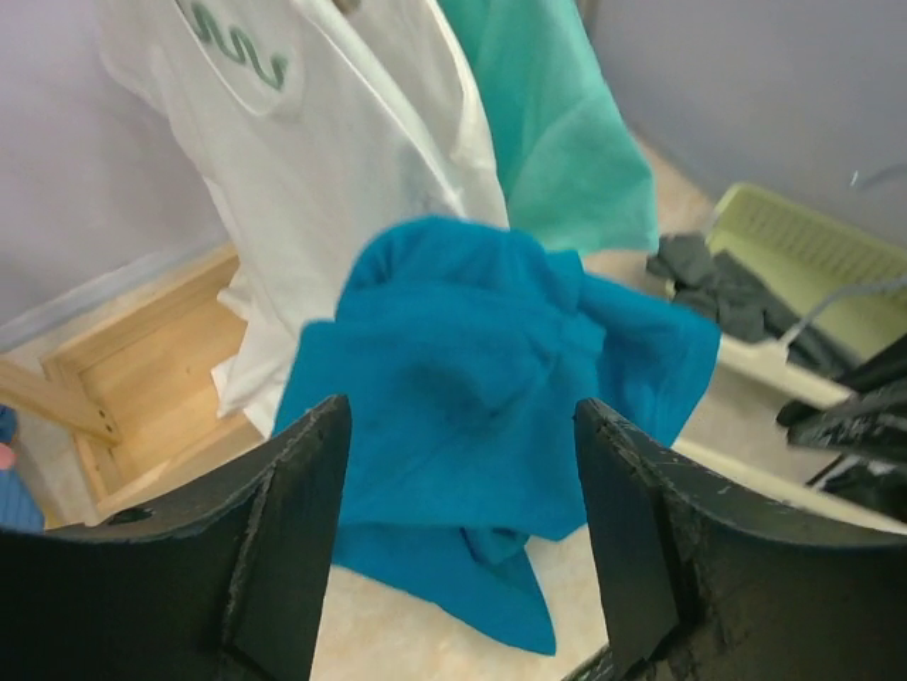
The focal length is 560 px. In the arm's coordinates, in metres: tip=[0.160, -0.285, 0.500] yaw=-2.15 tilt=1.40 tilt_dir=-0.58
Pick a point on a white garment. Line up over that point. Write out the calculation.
White garment: at (316, 159)
Going straight down, the gripper lands at: (476, 519)
Error right in the picture ≈ -0.112 m
Error up in the picture ≈ 0.254 m
Picture right, in the arm's axes = (cos(yaw), sin(yaw)) = (cos(-2.15), sin(-2.15)) = (-0.547, -0.837)
Picture up, in the arm's axes = (-sin(yaw), cos(yaw)) = (0.837, -0.547)
Move = error right × picture right + error up × picture up = -0.112 × (-0.547, -0.837) + 0.254 × (0.837, -0.547) = (0.274, -0.045) m
Goal = tip + move = (0.160, -0.285) + (0.274, -0.045) = (0.434, -0.330) m
Distance to move = √(0.274² + (-0.045)²) = 0.278 m
Lined up before the move (within 0.02 m)? 0.278 ≥ 0.02, so no
